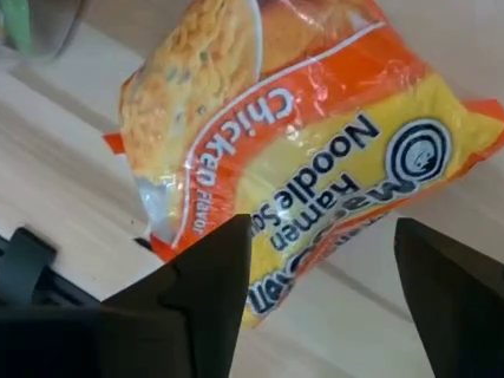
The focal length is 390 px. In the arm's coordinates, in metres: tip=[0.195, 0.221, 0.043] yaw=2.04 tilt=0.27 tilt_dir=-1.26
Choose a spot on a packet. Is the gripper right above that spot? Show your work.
Packet: at (295, 125)
Where the gripper would land: (332, 220)
Error right in the image ≈ -0.012 m
Error up in the image ≈ 0.029 m
Image right, in the arm's axes = (cos(yaw), sin(yaw)) = (cos(2.04), sin(2.04)) = (-0.452, 0.892)
Image up, in the arm's axes = (-sin(yaw), cos(yaw)) = (-0.892, -0.452)
Move = error right * image right + error up * image up = -0.012 * (-0.452, 0.892) + 0.029 * (-0.892, -0.452) = (-0.020, -0.024) m
New position = tip + move = (0.195, 0.221) + (-0.020, -0.024) = (0.175, 0.197) m
Distance to move = sqrt((-0.020)^2 + (-0.024)^2) = 0.031 m
Lined up (within 0.02 m)? 0.031 >= 0.02, so no
